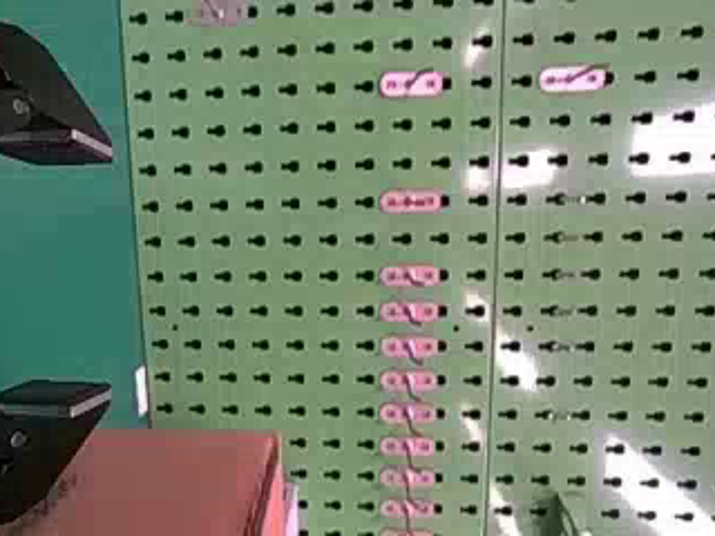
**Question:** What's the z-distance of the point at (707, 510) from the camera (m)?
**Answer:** 0.642 m.

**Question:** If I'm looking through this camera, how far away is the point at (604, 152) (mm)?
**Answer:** 574 mm.

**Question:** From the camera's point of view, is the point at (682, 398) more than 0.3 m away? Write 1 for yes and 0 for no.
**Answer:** 1

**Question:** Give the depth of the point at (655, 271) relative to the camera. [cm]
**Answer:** 59.5 cm.

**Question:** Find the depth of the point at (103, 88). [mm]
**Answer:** 538 mm.

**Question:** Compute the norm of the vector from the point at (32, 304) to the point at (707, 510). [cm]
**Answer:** 83.5 cm.

